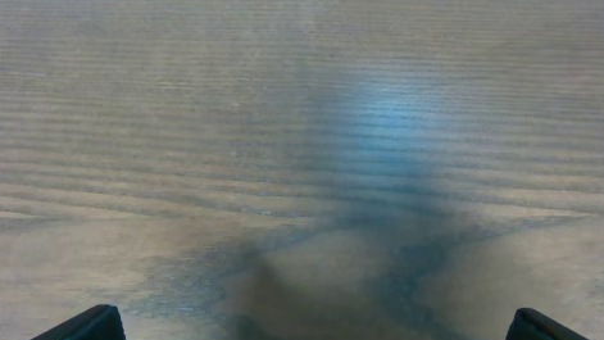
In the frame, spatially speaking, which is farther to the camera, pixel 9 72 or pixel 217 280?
pixel 9 72

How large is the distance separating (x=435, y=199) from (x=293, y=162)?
73 millimetres

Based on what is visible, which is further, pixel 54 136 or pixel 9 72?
pixel 9 72

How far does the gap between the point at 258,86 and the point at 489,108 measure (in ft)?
0.418

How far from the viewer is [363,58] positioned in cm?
24.3

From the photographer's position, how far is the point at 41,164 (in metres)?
0.218

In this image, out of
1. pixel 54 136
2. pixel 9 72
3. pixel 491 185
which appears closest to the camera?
pixel 491 185

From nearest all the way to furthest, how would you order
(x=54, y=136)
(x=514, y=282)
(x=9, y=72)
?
1. (x=514, y=282)
2. (x=54, y=136)
3. (x=9, y=72)

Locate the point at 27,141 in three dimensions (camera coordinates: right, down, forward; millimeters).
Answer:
(-147, -15, 225)

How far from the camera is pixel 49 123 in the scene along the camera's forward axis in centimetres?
23.0

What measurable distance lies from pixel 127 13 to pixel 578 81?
0.273 m

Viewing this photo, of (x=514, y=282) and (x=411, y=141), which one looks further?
(x=411, y=141)

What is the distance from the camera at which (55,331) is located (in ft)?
0.255

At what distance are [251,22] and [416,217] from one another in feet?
0.506

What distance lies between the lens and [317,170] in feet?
0.693

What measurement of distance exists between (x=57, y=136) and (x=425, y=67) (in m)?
0.207

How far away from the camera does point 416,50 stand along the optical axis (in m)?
0.244

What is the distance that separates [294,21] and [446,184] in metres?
0.135

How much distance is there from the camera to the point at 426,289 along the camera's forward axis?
0.600 ft

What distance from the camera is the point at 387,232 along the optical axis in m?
0.195

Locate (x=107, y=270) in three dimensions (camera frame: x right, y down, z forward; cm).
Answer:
(-9.0, 4.6, 19.2)

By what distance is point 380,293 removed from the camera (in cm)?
18.3

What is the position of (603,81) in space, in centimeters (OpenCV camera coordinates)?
(17.0, -5.0, 23.0)
